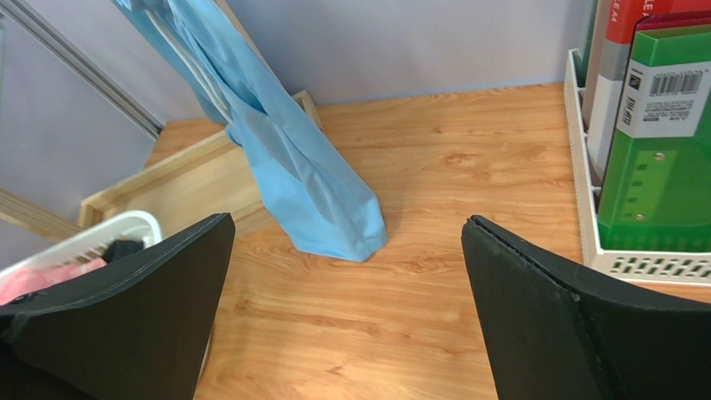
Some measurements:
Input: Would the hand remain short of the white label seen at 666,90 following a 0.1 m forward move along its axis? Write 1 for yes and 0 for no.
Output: 1
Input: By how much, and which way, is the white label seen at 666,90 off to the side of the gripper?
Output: Right 0.256 m
